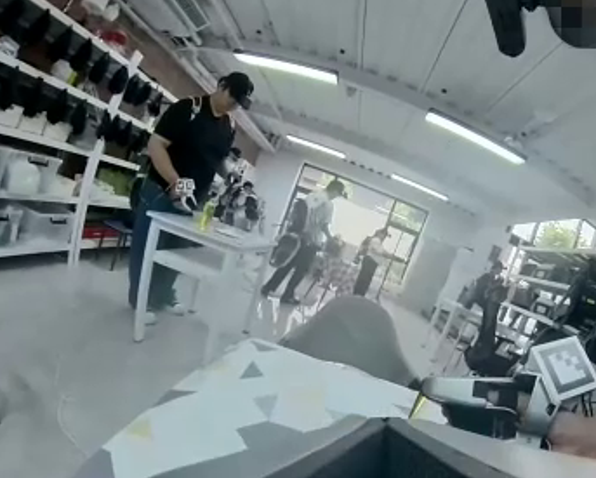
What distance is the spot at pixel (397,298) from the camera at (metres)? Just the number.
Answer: 4.069
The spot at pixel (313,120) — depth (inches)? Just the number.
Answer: 188.1
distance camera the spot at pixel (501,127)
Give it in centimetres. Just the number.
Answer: 234.8
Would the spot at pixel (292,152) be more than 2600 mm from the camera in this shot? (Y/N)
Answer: Y.
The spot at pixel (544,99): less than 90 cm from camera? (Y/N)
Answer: N.
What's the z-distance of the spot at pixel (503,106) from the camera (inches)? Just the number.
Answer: 80.8
